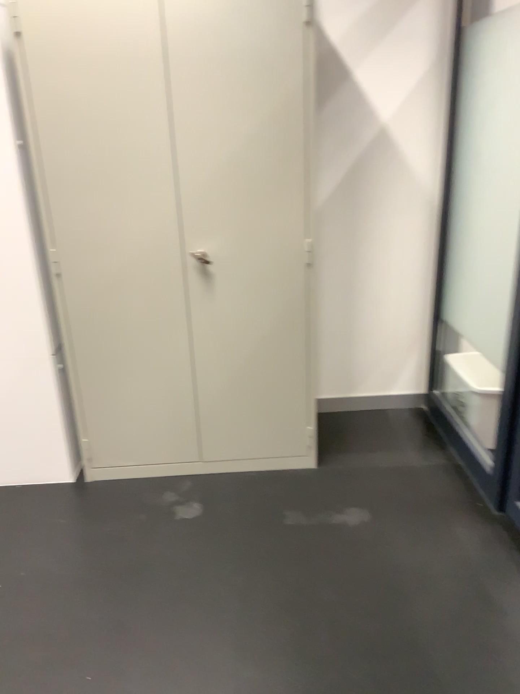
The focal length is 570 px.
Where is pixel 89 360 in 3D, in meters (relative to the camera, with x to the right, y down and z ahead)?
(-0.68, 0.08, 2.29)

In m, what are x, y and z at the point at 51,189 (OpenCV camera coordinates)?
(-0.74, -0.54, 2.06)

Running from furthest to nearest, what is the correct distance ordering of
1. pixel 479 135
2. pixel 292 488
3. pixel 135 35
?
1. pixel 479 135
2. pixel 292 488
3. pixel 135 35

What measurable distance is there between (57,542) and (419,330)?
190 cm

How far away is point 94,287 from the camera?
2.18 meters

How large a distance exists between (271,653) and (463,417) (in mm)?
1355

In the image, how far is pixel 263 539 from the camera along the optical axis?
2062 mm

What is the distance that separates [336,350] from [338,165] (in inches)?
35.2

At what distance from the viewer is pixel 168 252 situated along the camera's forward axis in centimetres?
215

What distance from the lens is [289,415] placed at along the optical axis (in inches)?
94.3

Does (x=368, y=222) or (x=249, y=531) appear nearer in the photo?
(x=249, y=531)

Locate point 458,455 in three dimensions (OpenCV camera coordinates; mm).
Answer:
(856, 499, 2465)

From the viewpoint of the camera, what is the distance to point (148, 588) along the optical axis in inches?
73.1

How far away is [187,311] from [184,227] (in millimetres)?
326

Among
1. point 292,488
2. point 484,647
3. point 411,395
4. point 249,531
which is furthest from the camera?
point 411,395

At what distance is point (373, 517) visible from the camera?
215cm

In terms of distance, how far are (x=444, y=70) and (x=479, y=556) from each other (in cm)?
195

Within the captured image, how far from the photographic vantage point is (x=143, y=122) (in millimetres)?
1979

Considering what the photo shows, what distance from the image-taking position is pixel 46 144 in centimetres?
199

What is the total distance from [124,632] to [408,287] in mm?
1928

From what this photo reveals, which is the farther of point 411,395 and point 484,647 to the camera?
point 411,395

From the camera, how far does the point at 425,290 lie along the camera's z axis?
2.80m

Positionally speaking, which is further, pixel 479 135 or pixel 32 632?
pixel 479 135
